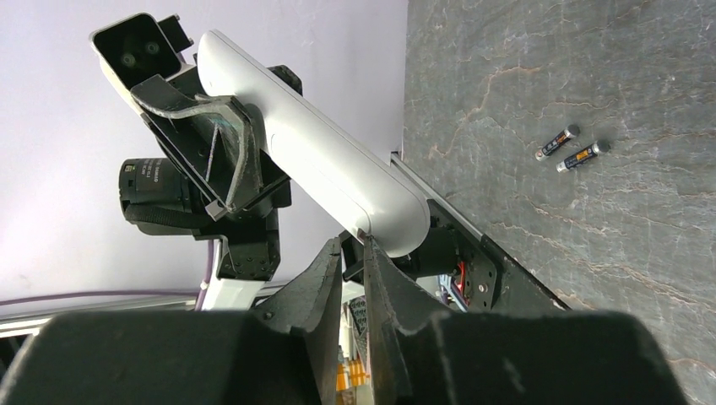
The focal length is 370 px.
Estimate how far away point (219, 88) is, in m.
0.17
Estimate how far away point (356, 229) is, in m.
0.15
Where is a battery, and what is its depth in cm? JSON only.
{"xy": [570, 132], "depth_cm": 27.2}
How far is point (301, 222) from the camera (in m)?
0.75
